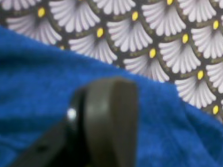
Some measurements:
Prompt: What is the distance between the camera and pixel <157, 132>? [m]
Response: Approx. 0.209 metres

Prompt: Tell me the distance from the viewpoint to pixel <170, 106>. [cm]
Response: Approx. 20.4 centimetres

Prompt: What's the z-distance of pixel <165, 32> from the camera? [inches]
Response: Approx. 8.8 inches

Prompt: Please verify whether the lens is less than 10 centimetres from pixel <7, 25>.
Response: Nope

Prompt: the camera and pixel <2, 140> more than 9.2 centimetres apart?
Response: Yep

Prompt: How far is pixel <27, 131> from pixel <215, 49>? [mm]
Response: Approx. 139 millimetres

